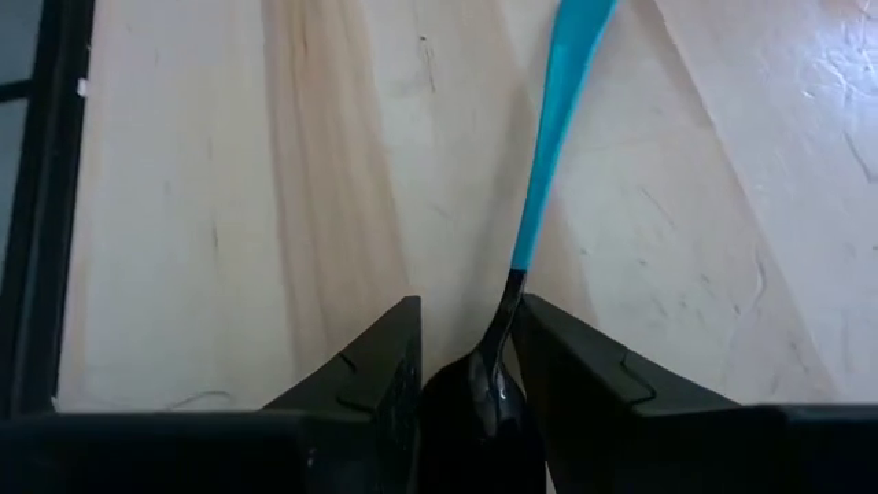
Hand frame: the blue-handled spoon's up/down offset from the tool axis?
1.9 centimetres down
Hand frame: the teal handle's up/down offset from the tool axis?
5.0 centimetres up
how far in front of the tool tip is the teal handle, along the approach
About 2.7 centimetres
